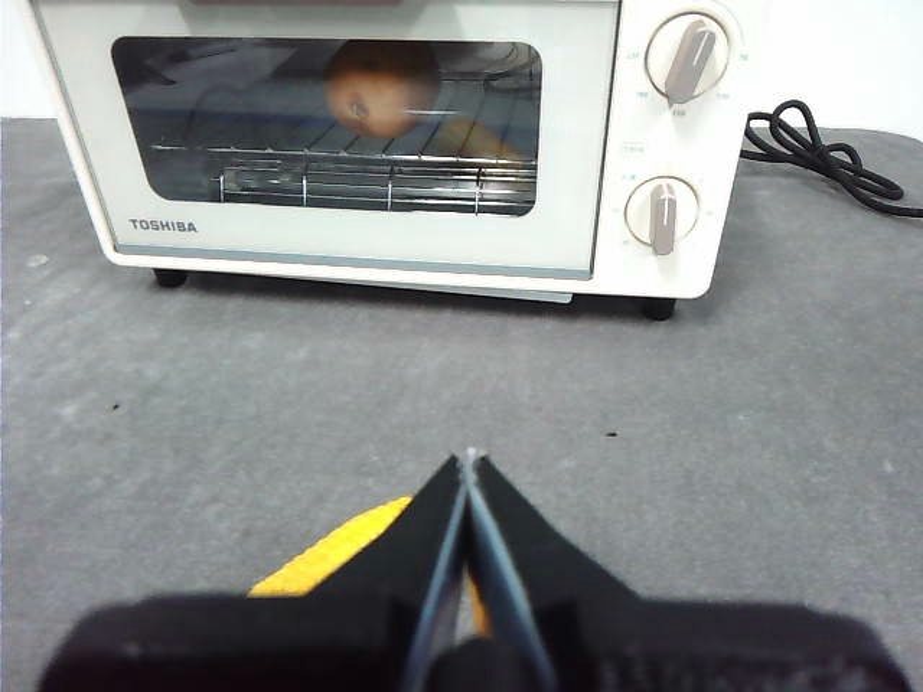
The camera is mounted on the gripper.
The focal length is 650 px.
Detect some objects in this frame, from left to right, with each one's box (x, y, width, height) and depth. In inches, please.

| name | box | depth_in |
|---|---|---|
| white toaster oven | [19, 0, 747, 301] | 13.1 |
| round orange-brown object | [324, 40, 116, 98] | 12.9 |
| black power cord | [741, 99, 182, 119] | 22.9 |

